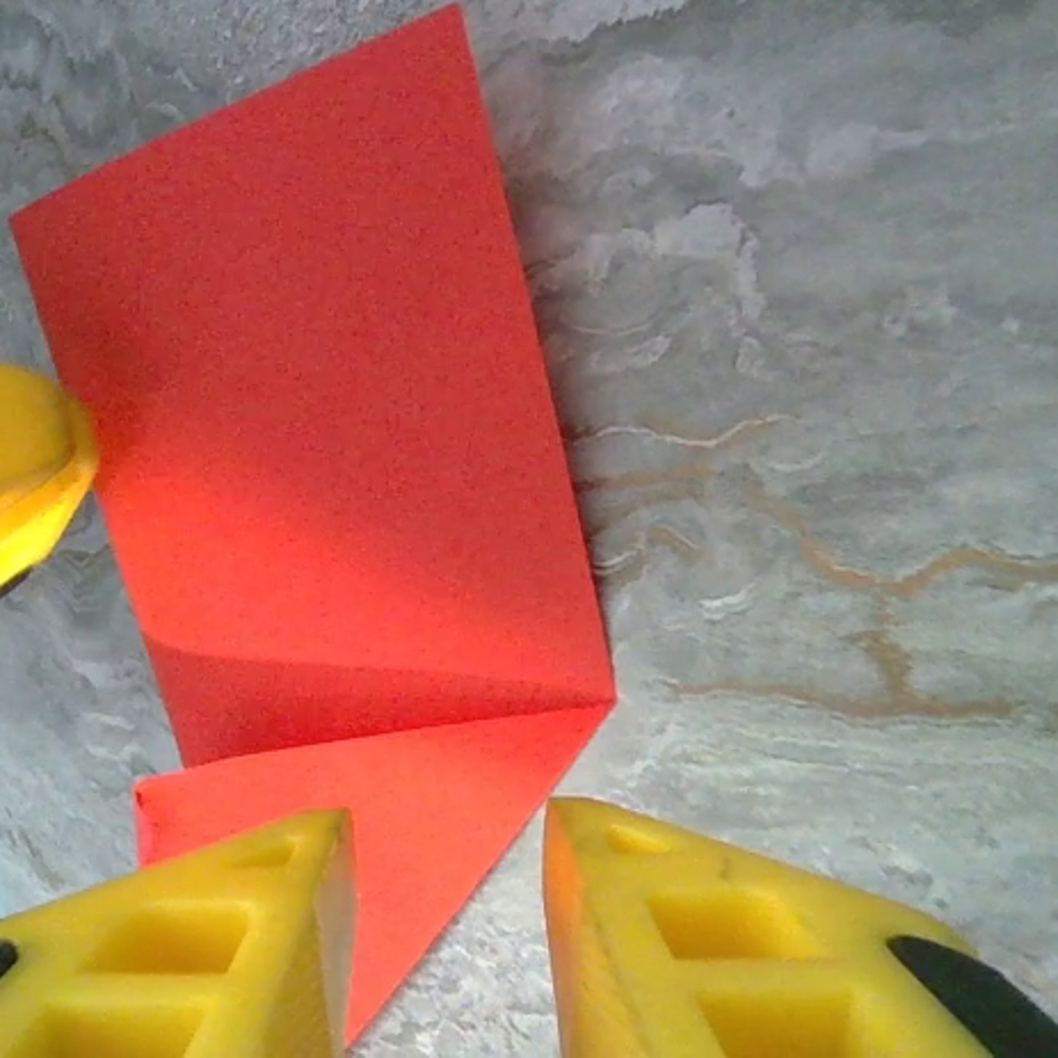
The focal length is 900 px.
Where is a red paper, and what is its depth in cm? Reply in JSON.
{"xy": [284, 305], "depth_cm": 14.3}
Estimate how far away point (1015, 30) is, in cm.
9.1
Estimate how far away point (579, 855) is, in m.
0.078
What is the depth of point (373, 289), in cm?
13.6
